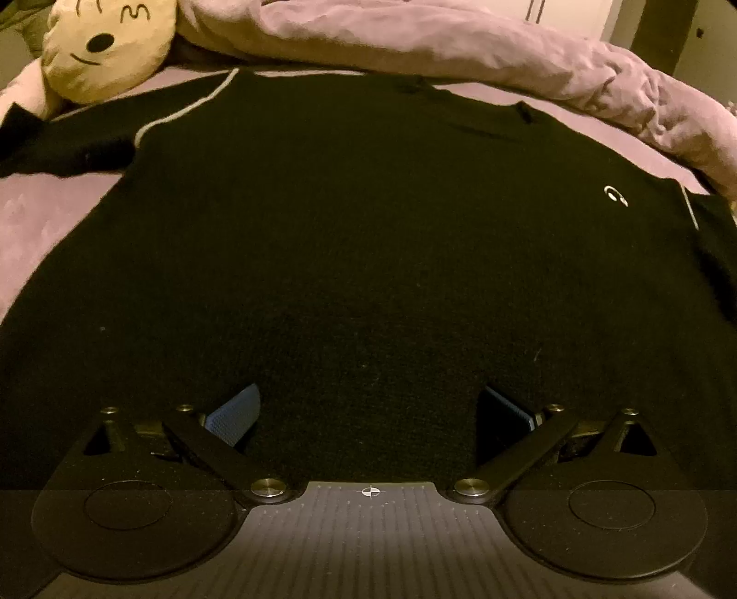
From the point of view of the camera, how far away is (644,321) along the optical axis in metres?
0.18

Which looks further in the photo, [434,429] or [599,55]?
[599,55]

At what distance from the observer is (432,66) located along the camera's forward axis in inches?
16.25

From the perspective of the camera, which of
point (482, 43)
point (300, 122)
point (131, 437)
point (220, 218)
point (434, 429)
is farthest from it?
point (482, 43)

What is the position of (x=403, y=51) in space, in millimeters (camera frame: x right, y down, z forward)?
(49, -362, 392)

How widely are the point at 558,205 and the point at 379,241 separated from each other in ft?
0.53

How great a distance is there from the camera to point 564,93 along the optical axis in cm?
43.0

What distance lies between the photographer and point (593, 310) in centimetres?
17.6

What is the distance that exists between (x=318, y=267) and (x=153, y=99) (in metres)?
0.34

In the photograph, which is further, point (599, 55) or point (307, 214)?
point (599, 55)

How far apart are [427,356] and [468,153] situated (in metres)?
0.21

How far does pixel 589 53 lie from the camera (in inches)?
15.50

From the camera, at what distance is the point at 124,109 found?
276mm

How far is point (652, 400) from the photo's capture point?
0.469ft

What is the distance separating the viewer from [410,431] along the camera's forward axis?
0.13 m

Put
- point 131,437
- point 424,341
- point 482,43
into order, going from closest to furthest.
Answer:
point 131,437 → point 424,341 → point 482,43

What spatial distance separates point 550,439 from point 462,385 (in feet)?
0.21

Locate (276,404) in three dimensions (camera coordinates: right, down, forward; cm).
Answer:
(-3.7, 3.9, 13.1)

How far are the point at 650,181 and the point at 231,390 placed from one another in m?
0.48

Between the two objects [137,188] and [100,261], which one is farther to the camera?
[137,188]

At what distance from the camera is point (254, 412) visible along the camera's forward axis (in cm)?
12.2

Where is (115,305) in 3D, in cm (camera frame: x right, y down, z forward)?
(-13.2, -0.1, 14.5)

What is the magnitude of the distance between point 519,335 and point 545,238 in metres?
0.09
